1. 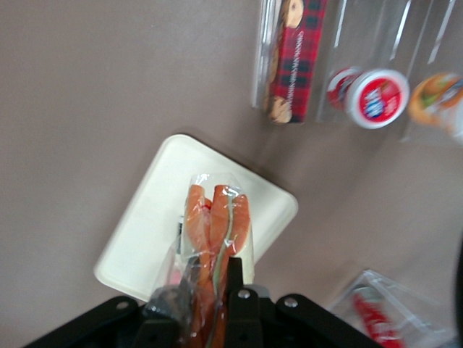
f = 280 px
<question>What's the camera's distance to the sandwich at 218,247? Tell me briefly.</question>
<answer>Depth: 0.15 metres.</answer>
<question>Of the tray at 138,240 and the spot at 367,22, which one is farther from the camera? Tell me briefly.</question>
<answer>the tray at 138,240</answer>
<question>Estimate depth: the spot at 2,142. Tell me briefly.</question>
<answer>Somewhere near 0.47 metres.</answer>
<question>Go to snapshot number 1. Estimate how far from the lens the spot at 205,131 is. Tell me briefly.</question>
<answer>The spot at 205,131 sits about 0.46 metres away.</answer>
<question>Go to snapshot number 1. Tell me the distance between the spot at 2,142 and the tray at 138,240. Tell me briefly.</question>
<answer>Close to 0.28 metres.</answer>
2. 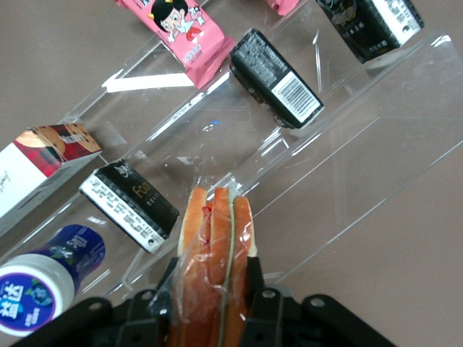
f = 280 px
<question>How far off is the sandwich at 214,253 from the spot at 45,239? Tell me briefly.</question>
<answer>About 0.32 metres, straight-line.</answer>
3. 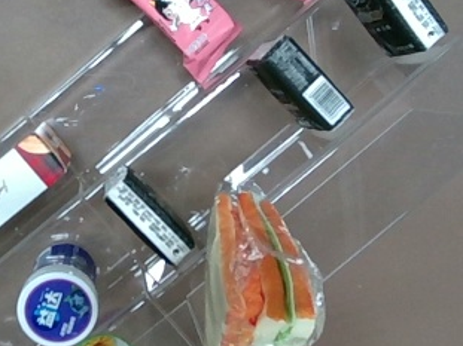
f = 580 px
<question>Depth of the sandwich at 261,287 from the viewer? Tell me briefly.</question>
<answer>Somewhere near 0.33 metres.</answer>
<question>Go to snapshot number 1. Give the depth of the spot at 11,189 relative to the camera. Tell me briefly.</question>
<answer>Its depth is about 0.50 metres.</answer>
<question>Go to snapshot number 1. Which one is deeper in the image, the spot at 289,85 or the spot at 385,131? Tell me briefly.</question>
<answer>The spot at 385,131 sits farther back.</answer>
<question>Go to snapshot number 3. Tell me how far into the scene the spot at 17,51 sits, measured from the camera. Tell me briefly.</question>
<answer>Its depth is about 0.51 metres.</answer>
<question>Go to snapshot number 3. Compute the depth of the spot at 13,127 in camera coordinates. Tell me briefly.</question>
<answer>About 0.51 metres.</answer>
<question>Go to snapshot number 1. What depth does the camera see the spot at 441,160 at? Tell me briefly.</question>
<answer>Estimated at 0.48 metres.</answer>
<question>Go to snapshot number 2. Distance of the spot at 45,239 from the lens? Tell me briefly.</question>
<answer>It's about 0.35 metres away.</answer>
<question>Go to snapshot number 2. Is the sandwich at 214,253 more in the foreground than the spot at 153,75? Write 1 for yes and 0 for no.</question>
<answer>1</answer>
